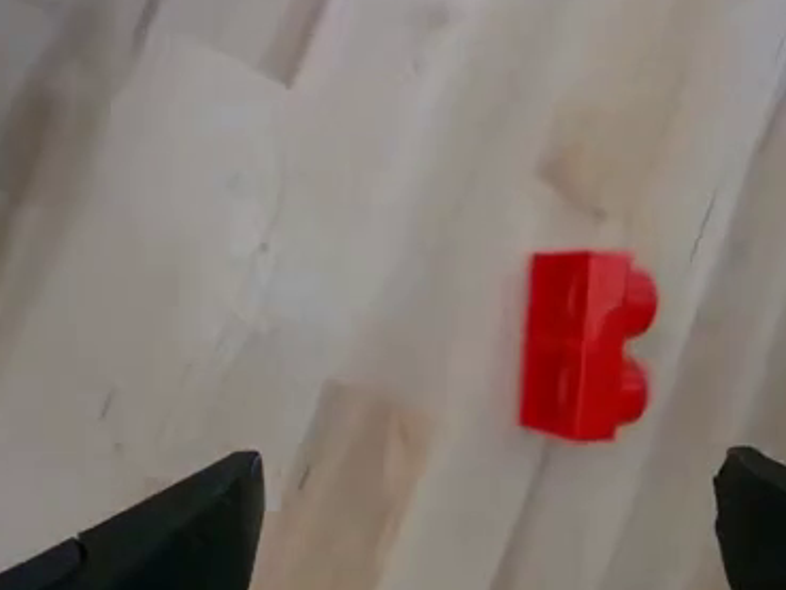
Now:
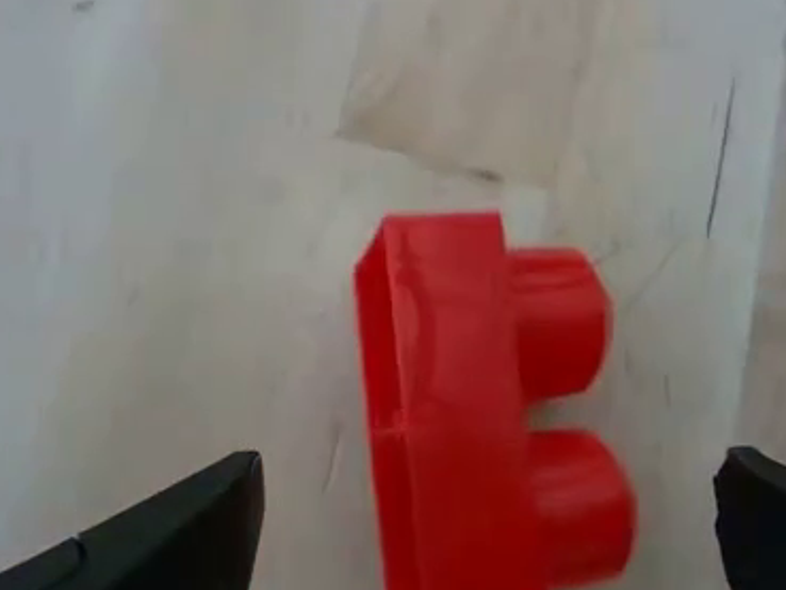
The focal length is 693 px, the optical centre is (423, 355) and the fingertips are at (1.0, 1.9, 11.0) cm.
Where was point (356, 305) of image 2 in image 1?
[530, 274]
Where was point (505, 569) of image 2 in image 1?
[605, 410]
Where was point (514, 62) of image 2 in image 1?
[624, 151]
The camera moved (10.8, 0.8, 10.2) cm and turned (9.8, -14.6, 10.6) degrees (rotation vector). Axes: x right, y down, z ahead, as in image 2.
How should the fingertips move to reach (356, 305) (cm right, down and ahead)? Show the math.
In image 1: (530, 274)
Lens distortion: small
With the camera's turn undone = (530, 274) rotated by (-9.8, 14.6, -10.6) degrees = (713, 355)
Parallax in x = 713 - 356 = 357 px
Pixels from centre = 713 - 423 = 290 px
Depth = (focal length * move right - pixels from centre * move ahead) / parallax = (693 * 10.8 - 290 * 10.2) / 357 = (7484.4 - 2958) / 357 = 4526.4 / 357 = 12.7 cm
Right of the camera = (x - centre x) * depth / focal length = (356 - 423) * 12.7 / 693 = -1.2 cm
Down from the camera = (y - centre y) * depth / focal length = (305 - 355) * 12.7 / 693 = -0.9 cm
Offset = (right, down, depth) - fingertips = (-1.2, -0.9, 12.7) - (1.0, 1.9, 11.0) = (-2.2, -2.8, 1.7) cm
Would the fingertips close on that exact spot? no
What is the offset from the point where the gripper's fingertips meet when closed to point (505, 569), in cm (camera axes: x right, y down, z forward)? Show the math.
In image 1: (605, 410)
Lens distortion: small
With the camera's turn undone = (605, 410) rotated by (-9.8, 14.6, -10.6) degrees = (840, 488)
Parallax in x = 840 - 505 = 335 px
Pixels from centre = 840 - 423 = 417 px
Depth = (focal length * move right - pixels from centre * move ahead) / parallax = (693 * 10.8 - 417 * 10.2) / 335 = (7484.4 - 4253.4) / 335 = 3231 / 335 = 9.6 cm
Right of the camera = (x - centre x) * depth / focal length = (505 - 423) * 9.6 / 693 = 1.1 cm
Down from the camera = (y - centre y) * depth / focal length = (569 - 355) * 9.6 / 693 = 3.0 cm
Offset = (right, down, depth) - fingertips = (1.1, 3.0, 9.6) - (1.0, 1.9, 11.0) = (0.1, 1.1, -1.4) cm
Would the fingertips close on that exact spot? yes
